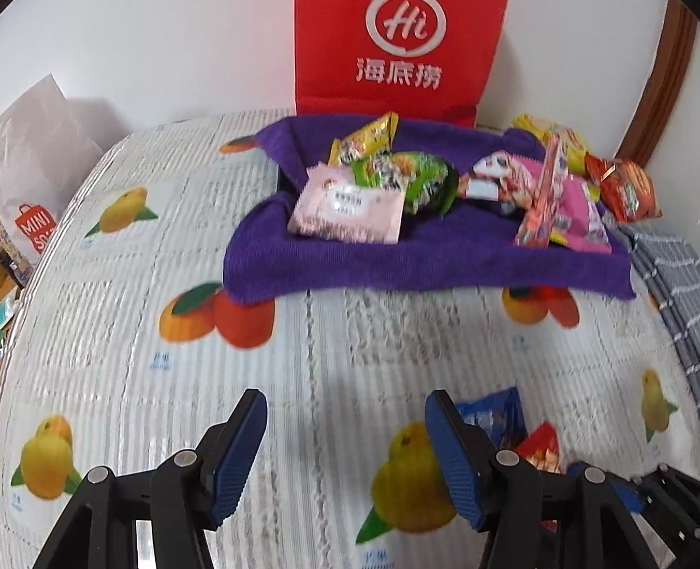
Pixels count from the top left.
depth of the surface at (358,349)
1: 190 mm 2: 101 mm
1
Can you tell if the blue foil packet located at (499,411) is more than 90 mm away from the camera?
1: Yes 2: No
1
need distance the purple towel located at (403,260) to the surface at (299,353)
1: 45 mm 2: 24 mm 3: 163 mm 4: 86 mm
4
